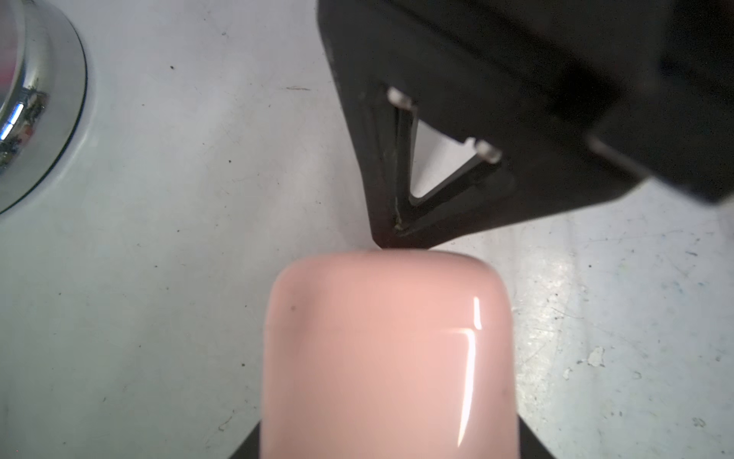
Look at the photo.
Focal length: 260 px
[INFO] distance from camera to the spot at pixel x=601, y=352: 118 mm
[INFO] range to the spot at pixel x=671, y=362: 117 mm
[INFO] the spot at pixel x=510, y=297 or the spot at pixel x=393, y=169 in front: the spot at pixel x=393, y=169
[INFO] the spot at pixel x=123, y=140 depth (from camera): 140 mm
